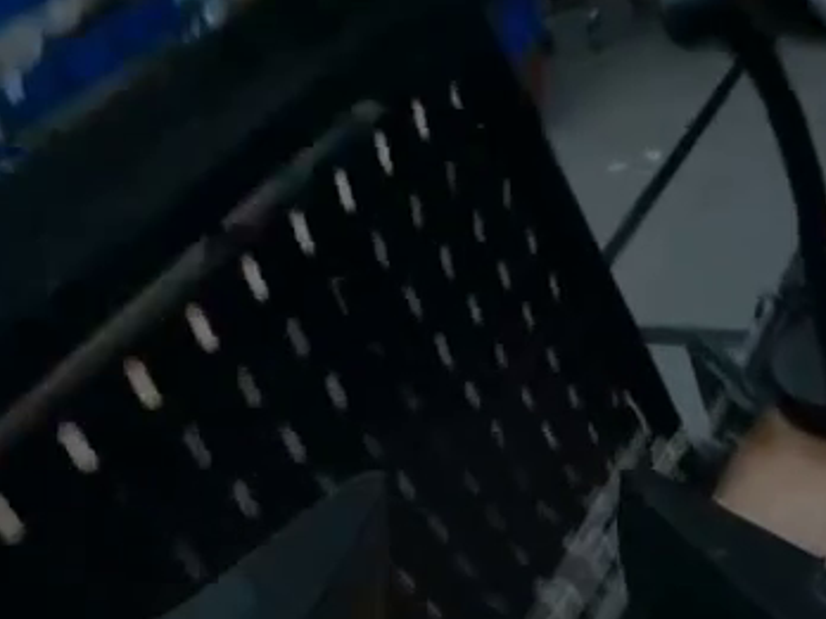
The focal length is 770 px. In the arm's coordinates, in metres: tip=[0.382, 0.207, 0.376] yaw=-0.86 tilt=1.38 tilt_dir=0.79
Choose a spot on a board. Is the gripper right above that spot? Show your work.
Board: pixel (359, 342)
Where the gripper would land: below the image
Error right in the image ≈ -0.077 m
Error up in the image ≈ 0.215 m
Image right, in the arm's axes = (cos(yaw), sin(yaw)) = (cos(-0.86), sin(-0.86)) = (0.652, -0.758)
Image up, in the arm's axes = (-sin(yaw), cos(yaw)) = (0.758, 0.652)
Move = error right × image right + error up × image up = -0.077 × (0.652, -0.758) + 0.215 × (0.758, 0.652) = (0.113, 0.199) m
New position = tip + move = (0.382, 0.207) + (0.113, 0.199) = (0.495, 0.406) m
Length of the move = √(0.113² + 0.199²) = 0.229 m
Lined up (within 0.02 m)? 0.229 ≥ 0.02, so no
